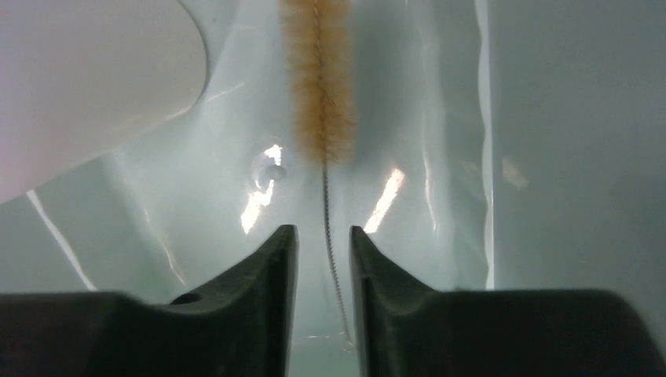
more remote of the tub at [550, 158] and pixel [643, 291]: pixel [643, 291]
the brush at [319, 79] depth value: 150 millimetres
pixel [297, 201] range from camera: 178 millimetres
pixel [59, 183] observed depth: 147 millimetres
